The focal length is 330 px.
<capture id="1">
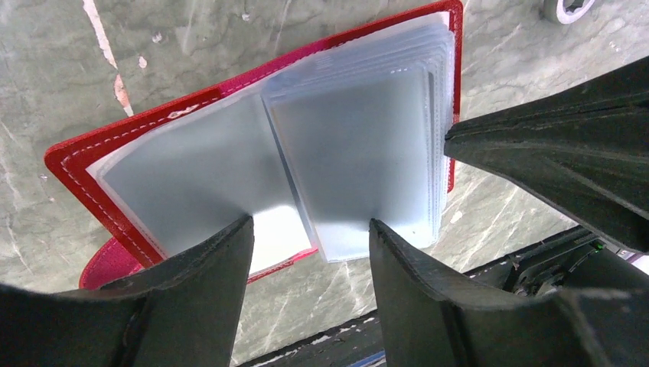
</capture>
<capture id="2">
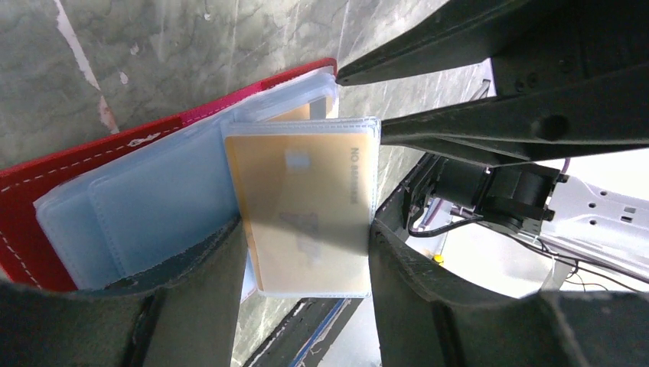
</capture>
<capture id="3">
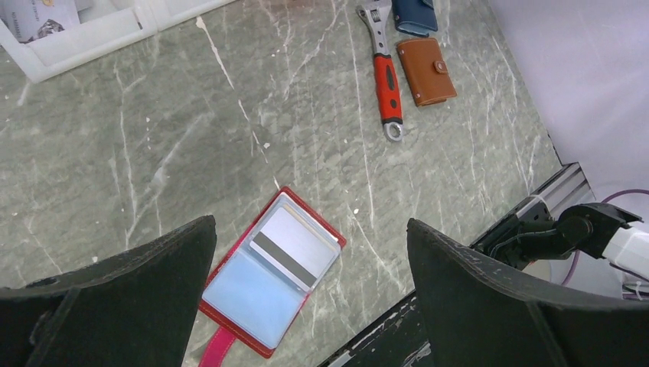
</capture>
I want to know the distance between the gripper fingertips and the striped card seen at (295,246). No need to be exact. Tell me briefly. Right now, the striped card seen at (295,246) is 225 millimeters from the gripper tips.
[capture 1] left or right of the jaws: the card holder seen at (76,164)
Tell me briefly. To line up with the card holder seen at (76,164), the gripper must shift left.
